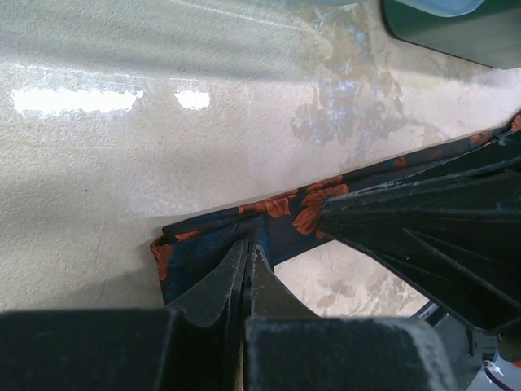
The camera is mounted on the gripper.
**Is the separation between the green divided tray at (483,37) and the tool tip below 6.2 in? (Y/N)**
N

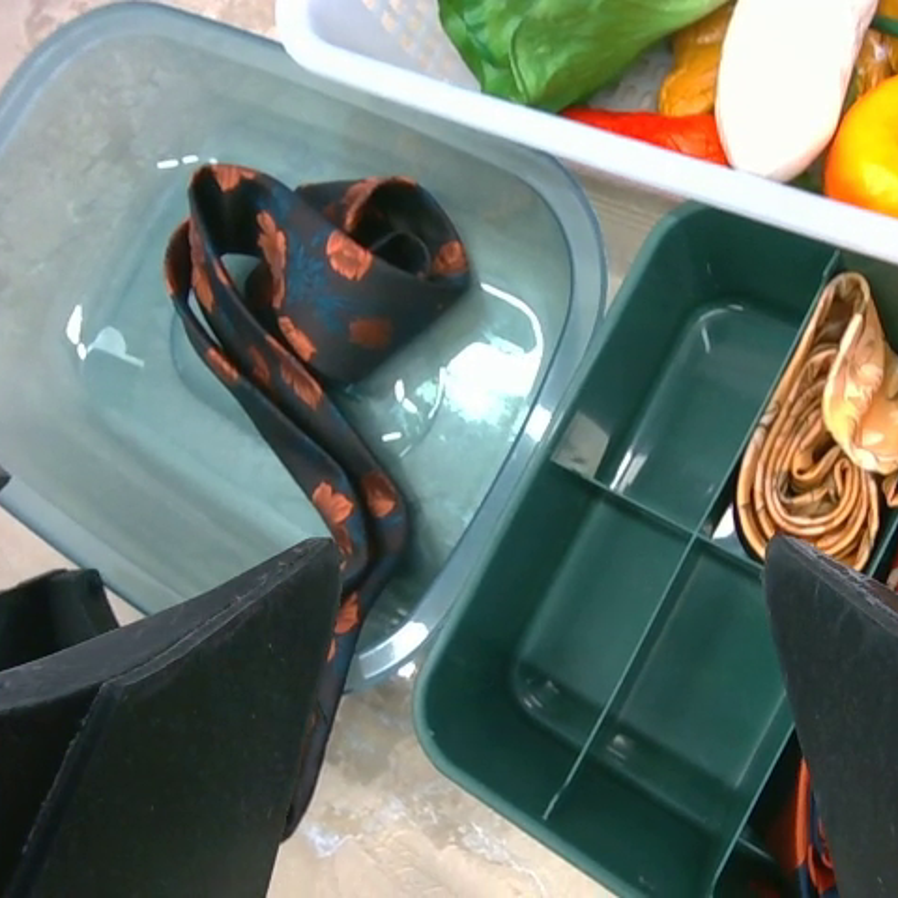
**Is the separation between the green divided tray at (622,753) and the tool tip below 10 in? (Y/N)**
Y

